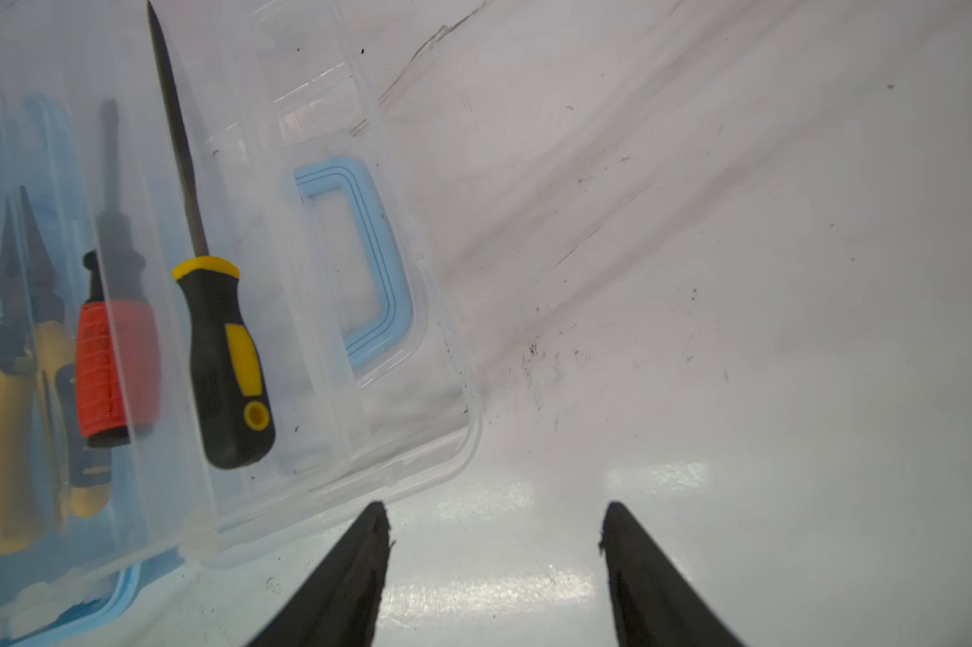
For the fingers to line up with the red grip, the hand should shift 11.5 cm left.
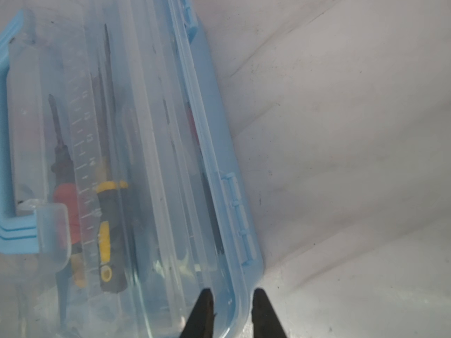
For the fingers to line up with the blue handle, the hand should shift 11.5 cm left.
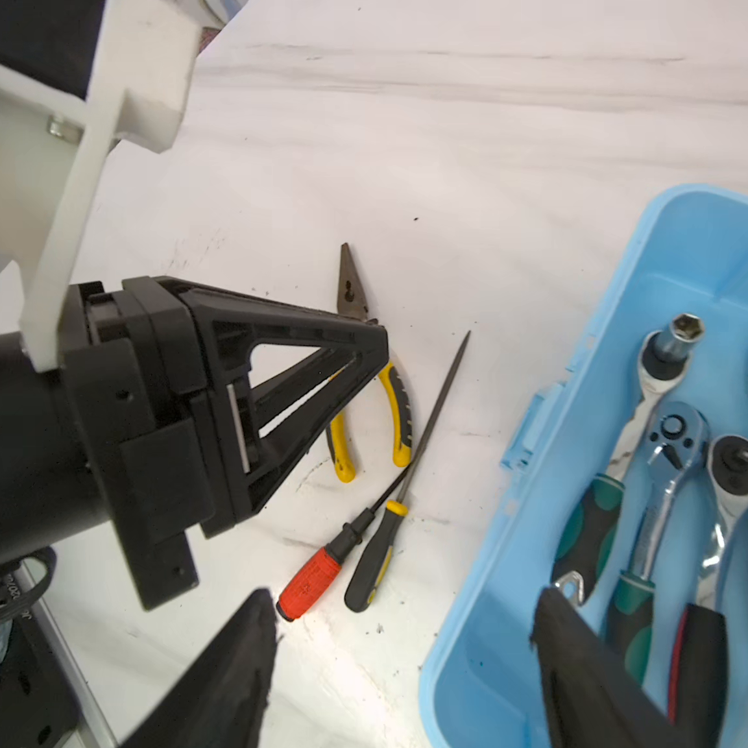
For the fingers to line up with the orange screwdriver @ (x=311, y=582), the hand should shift 5.0 cm left.
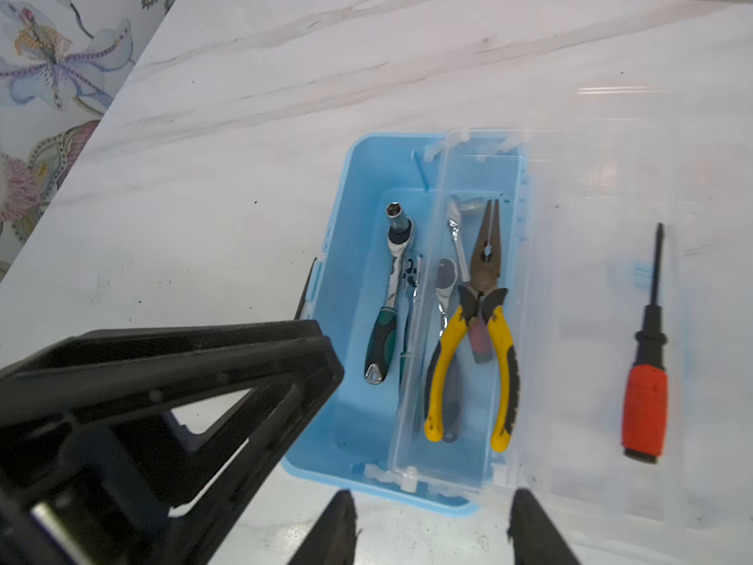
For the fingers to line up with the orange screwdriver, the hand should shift 11.0 cm right.
